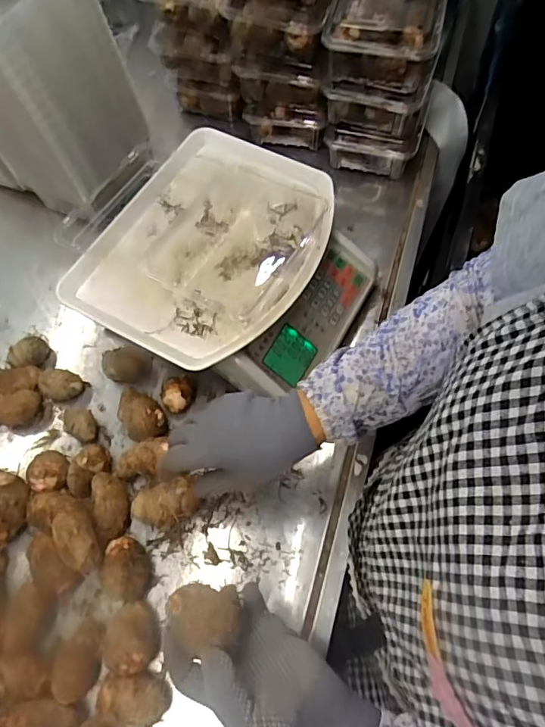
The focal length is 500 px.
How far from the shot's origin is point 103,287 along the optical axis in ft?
1.80

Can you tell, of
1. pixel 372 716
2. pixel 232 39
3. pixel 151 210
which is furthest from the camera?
pixel 232 39

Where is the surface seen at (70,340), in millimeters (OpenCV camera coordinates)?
(-270, -31, 671)

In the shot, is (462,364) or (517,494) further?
(462,364)

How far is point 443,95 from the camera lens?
0.77 meters

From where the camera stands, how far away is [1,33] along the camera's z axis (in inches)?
20.36

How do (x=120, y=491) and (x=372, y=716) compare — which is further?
(x=120, y=491)

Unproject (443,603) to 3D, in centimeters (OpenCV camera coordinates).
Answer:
(9.1, 12.8, 26.8)

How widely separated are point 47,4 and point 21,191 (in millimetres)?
301

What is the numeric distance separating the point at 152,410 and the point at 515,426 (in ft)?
1.35

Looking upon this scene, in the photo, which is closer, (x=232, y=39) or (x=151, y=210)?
(x=151, y=210)

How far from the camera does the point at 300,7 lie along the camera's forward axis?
59.3 centimetres

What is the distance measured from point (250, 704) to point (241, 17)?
0.71 meters

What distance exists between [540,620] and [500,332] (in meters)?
0.15

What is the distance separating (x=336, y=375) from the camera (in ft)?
1.44

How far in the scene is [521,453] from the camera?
24.7 centimetres

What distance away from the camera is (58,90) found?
1.970ft

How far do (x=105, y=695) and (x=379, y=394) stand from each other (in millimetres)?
361

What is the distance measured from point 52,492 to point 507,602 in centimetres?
46.6

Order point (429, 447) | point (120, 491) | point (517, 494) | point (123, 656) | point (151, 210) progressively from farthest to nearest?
1. point (151, 210)
2. point (120, 491)
3. point (123, 656)
4. point (429, 447)
5. point (517, 494)

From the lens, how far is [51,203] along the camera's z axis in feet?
2.46

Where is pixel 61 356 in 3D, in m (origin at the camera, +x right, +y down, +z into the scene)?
(-0.281, -0.010, 0.669)

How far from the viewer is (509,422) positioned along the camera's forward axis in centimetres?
25.5
